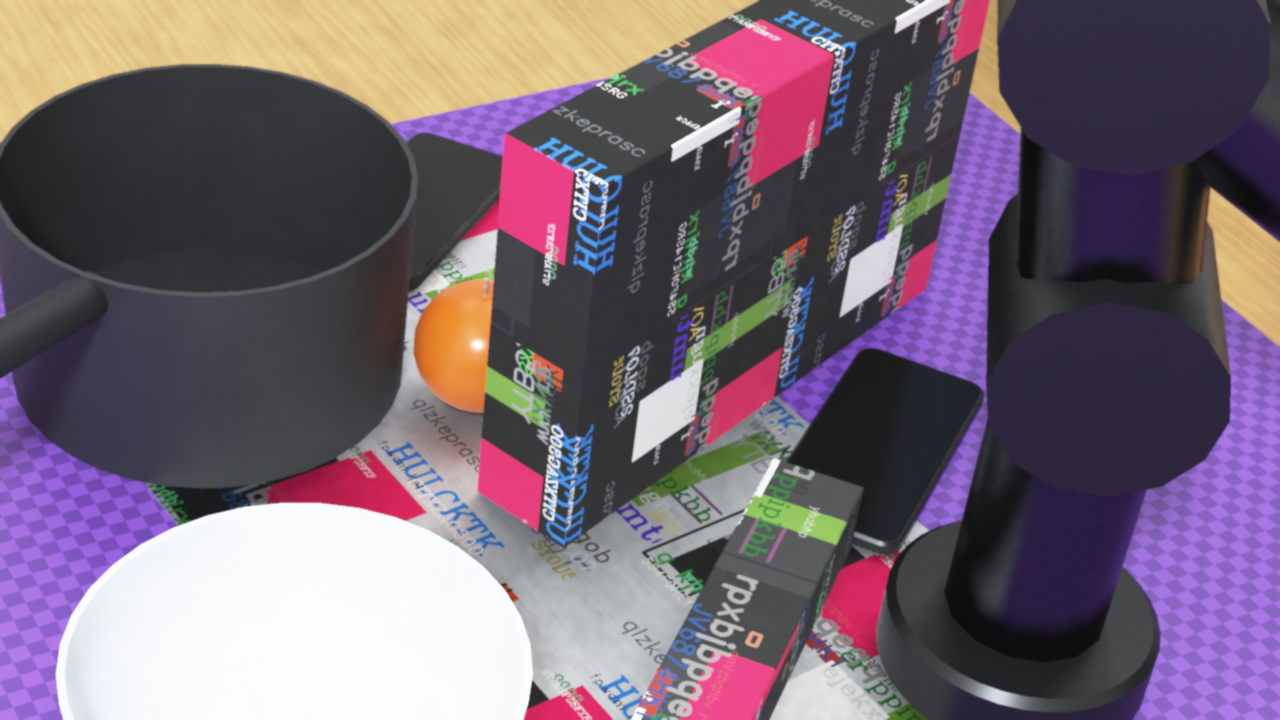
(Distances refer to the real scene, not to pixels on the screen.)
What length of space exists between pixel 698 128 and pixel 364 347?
0.666 ft

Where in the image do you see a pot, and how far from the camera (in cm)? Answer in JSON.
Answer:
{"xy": [204, 223], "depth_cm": 120.9}

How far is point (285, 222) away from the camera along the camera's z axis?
1206 mm

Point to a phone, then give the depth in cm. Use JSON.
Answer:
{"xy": [889, 439], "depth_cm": 114.2}

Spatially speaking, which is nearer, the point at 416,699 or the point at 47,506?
the point at 416,699

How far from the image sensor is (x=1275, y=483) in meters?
1.161

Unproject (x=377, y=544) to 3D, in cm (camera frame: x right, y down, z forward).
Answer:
(-11.1, 7.8, 95.8)

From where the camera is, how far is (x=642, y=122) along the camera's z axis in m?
0.983

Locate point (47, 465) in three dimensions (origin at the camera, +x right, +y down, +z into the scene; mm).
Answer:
(-281, 50, 1076)

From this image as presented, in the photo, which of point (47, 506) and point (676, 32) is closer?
point (47, 506)

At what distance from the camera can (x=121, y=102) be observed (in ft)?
3.764

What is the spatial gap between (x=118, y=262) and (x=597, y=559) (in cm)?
32.5

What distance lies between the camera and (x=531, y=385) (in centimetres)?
102.8

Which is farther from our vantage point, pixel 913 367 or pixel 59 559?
pixel 913 367

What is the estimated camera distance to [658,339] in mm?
1042

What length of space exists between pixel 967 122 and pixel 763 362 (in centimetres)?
34.2

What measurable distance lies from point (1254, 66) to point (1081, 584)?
0.871 ft

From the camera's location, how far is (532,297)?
1001 millimetres

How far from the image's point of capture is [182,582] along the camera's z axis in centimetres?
94.4
